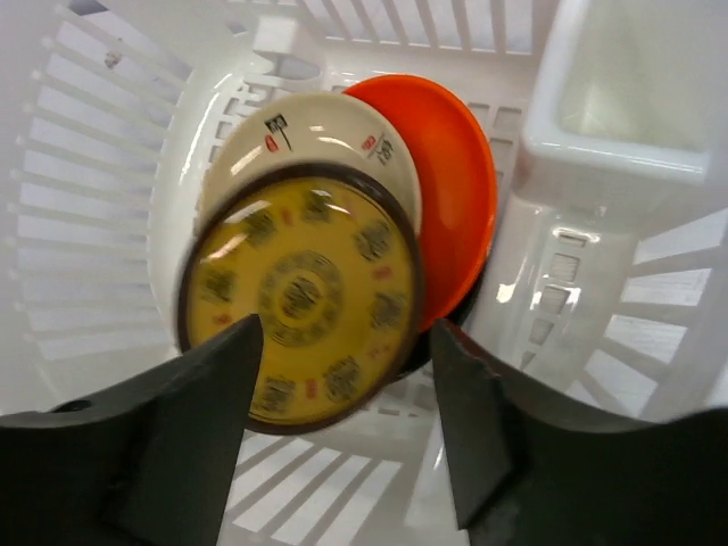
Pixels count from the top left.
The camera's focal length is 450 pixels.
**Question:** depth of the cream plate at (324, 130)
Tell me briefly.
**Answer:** 0.262 metres.

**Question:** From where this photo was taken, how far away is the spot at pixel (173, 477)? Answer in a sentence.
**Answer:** It's 0.083 metres away.

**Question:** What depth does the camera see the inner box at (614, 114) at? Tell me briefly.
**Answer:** Estimated at 0.262 metres.

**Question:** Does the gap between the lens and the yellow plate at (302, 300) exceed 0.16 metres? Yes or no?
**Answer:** Yes.

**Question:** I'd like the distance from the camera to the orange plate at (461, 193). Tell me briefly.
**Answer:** Maybe 0.231 metres.

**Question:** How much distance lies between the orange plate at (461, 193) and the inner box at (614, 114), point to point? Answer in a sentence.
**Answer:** I get 0.116 metres.

